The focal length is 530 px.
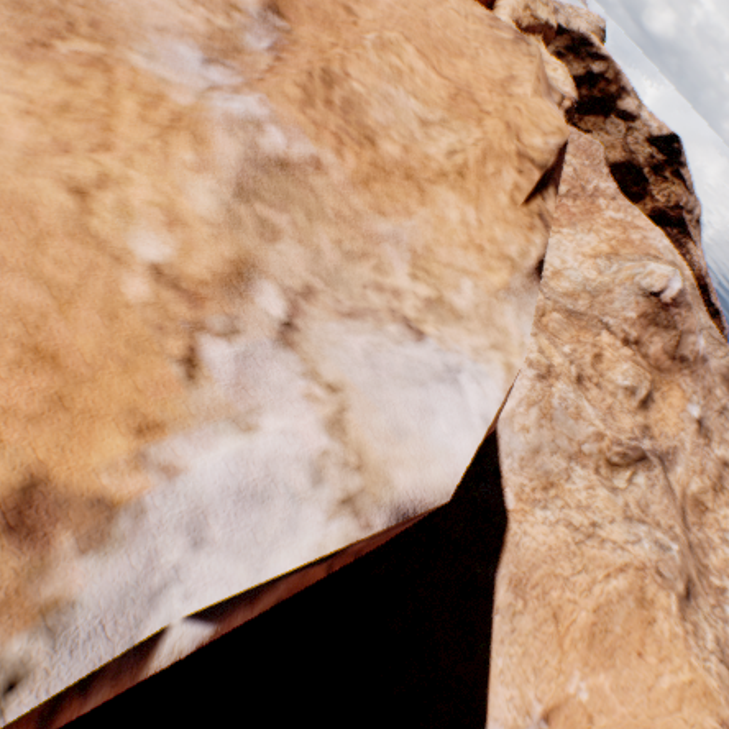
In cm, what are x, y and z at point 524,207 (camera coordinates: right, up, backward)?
(203, 200, -641)

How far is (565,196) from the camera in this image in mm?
23860

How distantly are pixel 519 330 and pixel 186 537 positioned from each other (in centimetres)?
367

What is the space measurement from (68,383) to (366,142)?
392 centimetres

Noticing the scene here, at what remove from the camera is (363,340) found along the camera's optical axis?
4147mm

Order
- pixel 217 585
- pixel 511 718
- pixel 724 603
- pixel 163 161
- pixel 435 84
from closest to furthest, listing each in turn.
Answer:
pixel 217 585
pixel 163 161
pixel 435 84
pixel 511 718
pixel 724 603

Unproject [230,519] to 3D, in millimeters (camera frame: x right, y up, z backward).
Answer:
(-699, -798, -2904)

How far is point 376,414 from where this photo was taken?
3717 millimetres

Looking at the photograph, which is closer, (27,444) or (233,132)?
(27,444)

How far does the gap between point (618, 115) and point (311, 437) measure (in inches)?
2113

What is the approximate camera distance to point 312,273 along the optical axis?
4321mm

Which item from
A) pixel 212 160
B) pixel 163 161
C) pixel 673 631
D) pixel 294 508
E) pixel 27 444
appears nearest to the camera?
pixel 27 444

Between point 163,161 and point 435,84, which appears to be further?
point 435,84

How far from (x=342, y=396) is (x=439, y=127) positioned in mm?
4126

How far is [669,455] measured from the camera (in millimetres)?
18821

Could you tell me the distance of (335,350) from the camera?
3931 mm

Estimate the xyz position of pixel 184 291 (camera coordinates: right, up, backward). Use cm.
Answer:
(-117, 49, -343)

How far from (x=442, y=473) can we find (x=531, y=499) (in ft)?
41.8

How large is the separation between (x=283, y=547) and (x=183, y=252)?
6.64 ft

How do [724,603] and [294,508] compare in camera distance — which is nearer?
[294,508]

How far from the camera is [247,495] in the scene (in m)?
2.97

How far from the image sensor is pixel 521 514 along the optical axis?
1505cm
